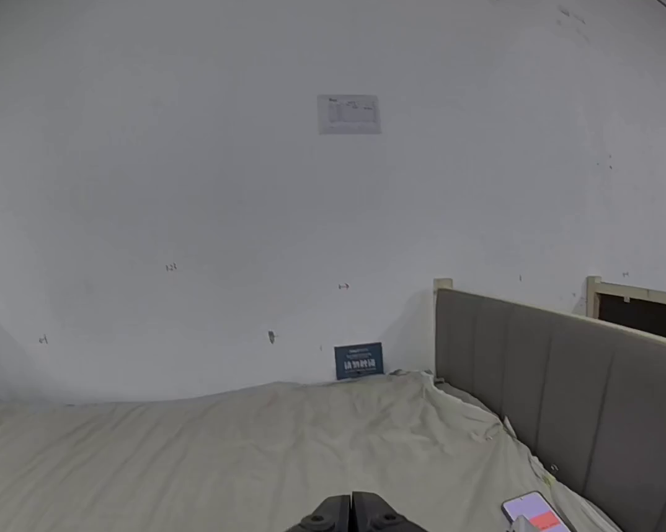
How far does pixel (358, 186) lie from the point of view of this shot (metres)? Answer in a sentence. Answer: Measured from the camera, pixel (358, 186) is 1.264 m away.
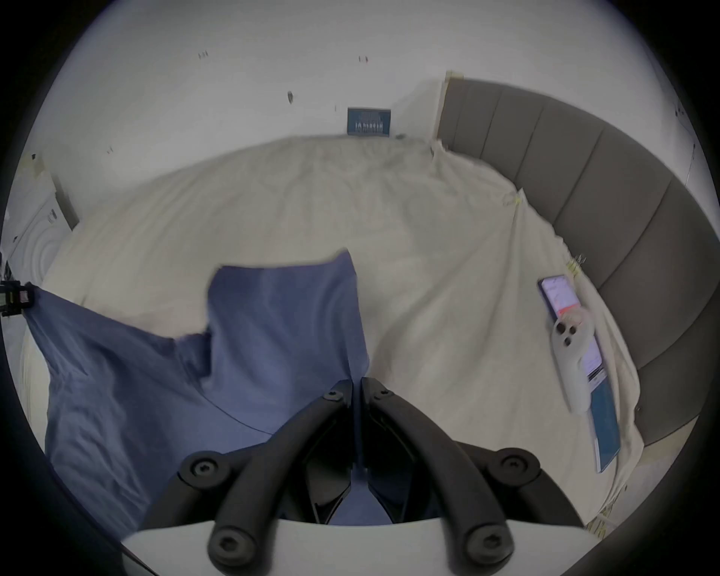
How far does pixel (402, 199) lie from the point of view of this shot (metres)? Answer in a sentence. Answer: Measured from the camera, pixel (402, 199) is 0.344 m away.
